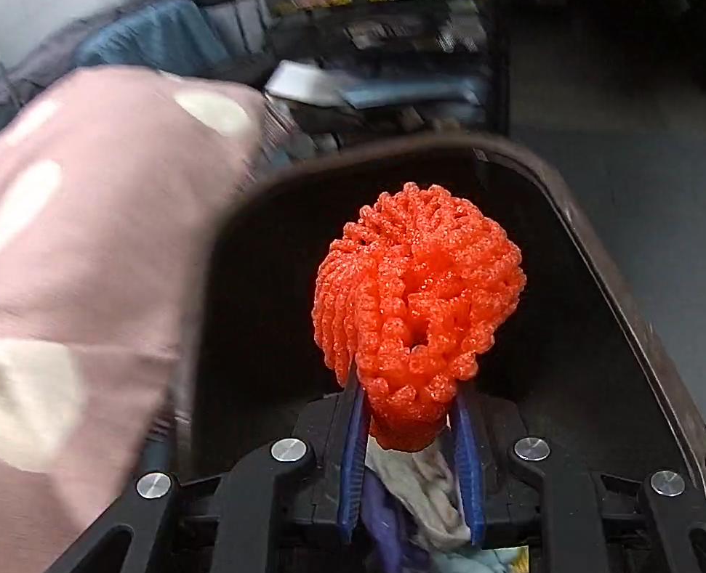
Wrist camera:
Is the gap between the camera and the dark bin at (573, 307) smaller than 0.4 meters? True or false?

True.

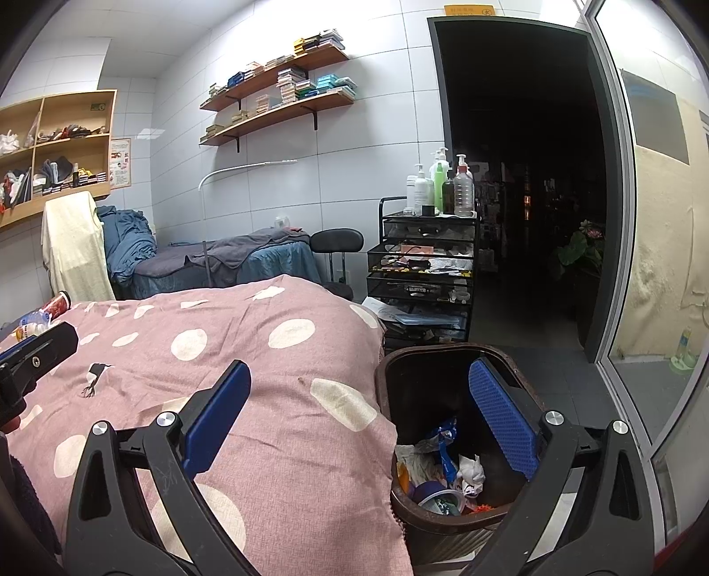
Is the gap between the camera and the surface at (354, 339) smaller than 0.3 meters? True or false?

False.

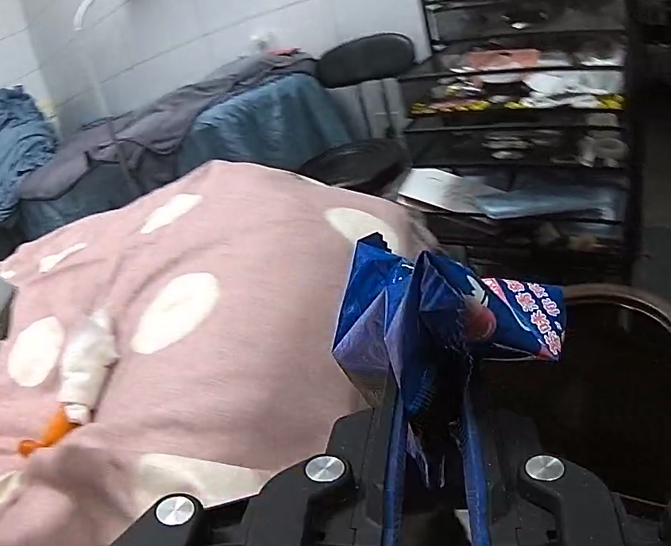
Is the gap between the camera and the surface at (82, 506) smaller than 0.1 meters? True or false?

False.

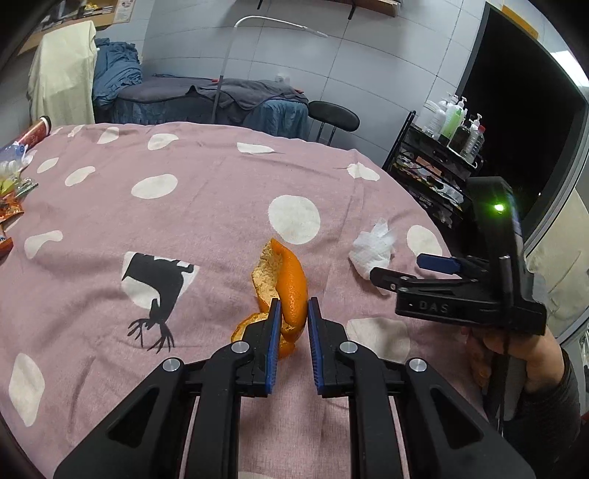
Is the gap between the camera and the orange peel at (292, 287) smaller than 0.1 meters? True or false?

False.

